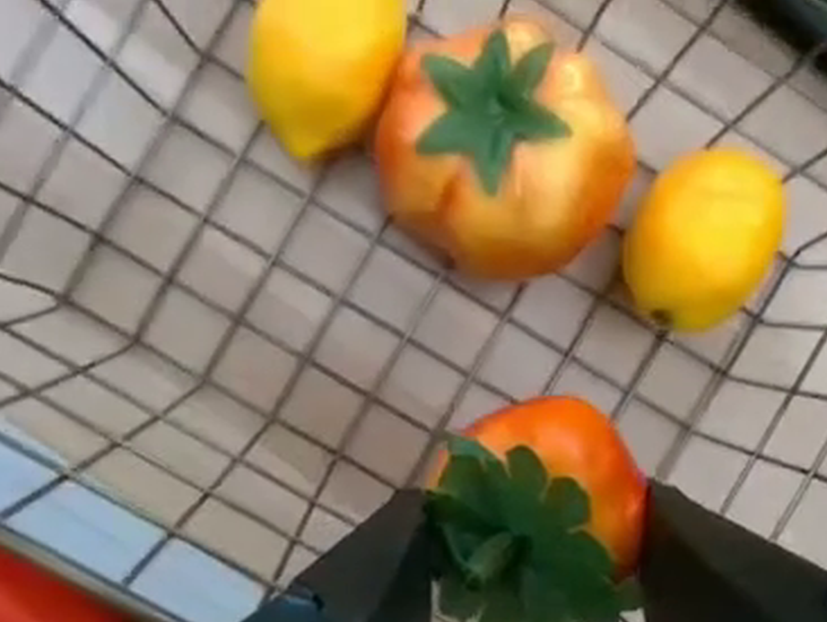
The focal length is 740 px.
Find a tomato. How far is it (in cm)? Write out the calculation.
Position in the image: (505, 152)
Edges: (396, 70), (606, 223)
Size in pixels = sqrt((606 - 396)^2 + (223 - 70)^2) = 260 px
True size: about 8.0 cm
Depth = focal length * true size / size in pixels = 740 * 8.0 / 260 = 22.8 cm
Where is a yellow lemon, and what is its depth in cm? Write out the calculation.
Position in the image: (706, 234)
Edges: (653, 317), (755, 156)
Size in pixels = sqrt((755 - 653)^2 + (317 - 156)^2) = 191 px
True size: about 6.2 cm
Depth = focal length * true size / size in pixels = 740 * 6.2 / 191 = 24.0 cm
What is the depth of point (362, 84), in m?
0.226
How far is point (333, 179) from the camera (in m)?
0.269
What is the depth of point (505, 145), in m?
0.210
